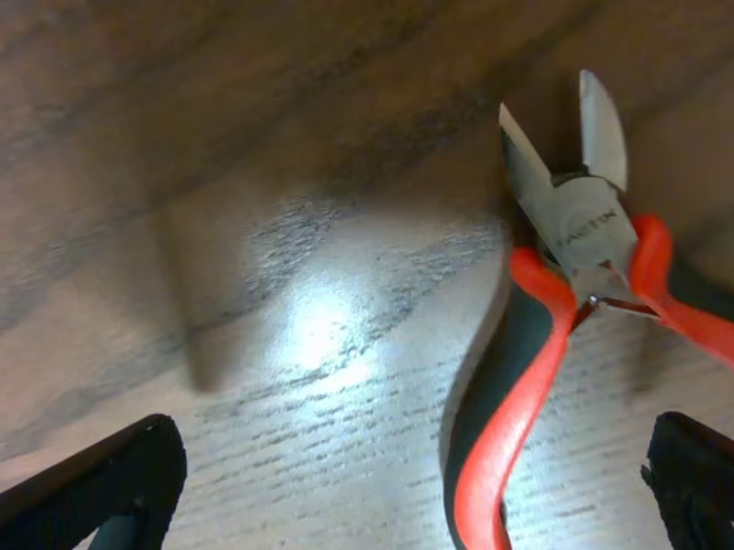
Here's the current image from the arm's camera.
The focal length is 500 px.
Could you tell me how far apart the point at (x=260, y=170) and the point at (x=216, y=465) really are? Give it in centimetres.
7.2 cm.
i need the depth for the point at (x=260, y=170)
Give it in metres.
0.087 m.
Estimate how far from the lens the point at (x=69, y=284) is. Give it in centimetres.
10.0 cm.
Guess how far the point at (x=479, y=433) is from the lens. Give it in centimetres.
9.2 cm.
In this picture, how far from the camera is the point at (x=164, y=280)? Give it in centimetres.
9.8 cm.
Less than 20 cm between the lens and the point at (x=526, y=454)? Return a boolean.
True
